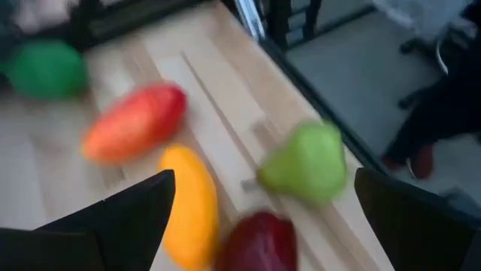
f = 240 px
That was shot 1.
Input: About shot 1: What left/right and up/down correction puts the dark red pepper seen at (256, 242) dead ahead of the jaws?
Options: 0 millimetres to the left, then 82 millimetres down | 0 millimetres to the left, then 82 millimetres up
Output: 0 millimetres to the left, then 82 millimetres down
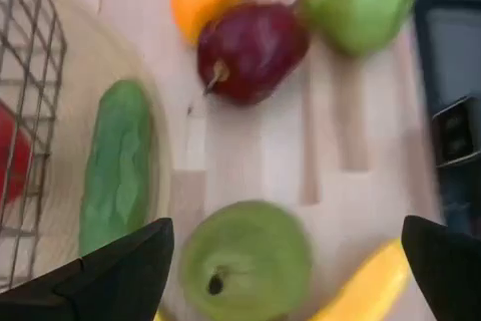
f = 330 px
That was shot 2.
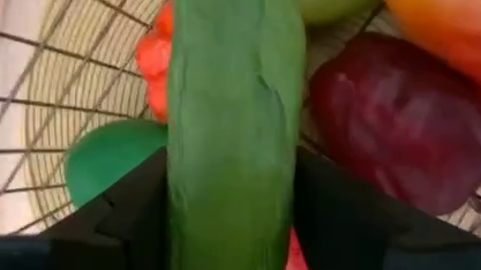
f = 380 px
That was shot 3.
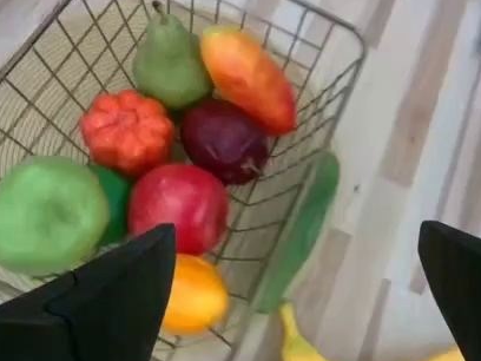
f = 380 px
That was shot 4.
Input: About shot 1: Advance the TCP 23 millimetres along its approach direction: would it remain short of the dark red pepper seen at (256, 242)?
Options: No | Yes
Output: Yes
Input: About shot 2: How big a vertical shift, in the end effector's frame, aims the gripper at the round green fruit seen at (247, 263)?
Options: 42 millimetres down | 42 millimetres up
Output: 42 millimetres down
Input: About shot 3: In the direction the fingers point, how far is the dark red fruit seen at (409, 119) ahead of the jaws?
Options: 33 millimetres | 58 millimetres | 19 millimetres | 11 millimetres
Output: 33 millimetres
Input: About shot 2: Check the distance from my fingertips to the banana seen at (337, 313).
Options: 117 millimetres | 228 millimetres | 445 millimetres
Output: 117 millimetres
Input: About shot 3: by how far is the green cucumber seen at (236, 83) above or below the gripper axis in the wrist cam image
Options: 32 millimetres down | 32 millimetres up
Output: 32 millimetres up
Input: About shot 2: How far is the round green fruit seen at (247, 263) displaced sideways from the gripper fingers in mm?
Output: 16 millimetres to the left
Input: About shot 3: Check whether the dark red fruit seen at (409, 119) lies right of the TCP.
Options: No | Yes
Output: Yes
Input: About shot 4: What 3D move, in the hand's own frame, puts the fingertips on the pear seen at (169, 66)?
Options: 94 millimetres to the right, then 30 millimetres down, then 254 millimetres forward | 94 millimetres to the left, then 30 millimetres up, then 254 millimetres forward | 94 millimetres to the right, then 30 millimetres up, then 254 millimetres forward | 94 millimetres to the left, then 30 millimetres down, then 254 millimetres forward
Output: 94 millimetres to the left, then 30 millimetres up, then 254 millimetres forward
